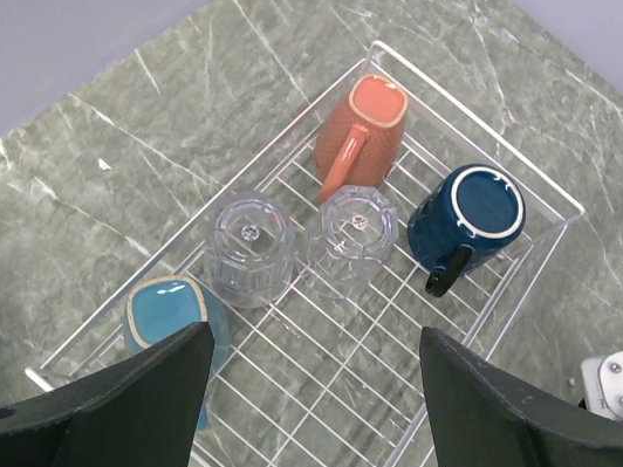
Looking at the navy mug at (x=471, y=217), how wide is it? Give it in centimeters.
A gripper closing on the navy mug at (x=471, y=217) needs an opening of about 7.8 cm.

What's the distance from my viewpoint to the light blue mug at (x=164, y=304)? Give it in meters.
Looking through the camera, the light blue mug at (x=164, y=304) is about 0.305 m away.

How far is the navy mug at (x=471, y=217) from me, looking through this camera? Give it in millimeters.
Measured from the camera, the navy mug at (x=471, y=217) is 399 mm away.

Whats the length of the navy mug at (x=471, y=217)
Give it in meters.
The true length of the navy mug at (x=471, y=217), not its pixel size, is 0.117 m.

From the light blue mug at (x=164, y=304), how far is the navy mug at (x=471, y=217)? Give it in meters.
From the light blue mug at (x=164, y=304) to the navy mug at (x=471, y=217) it is 0.261 m.

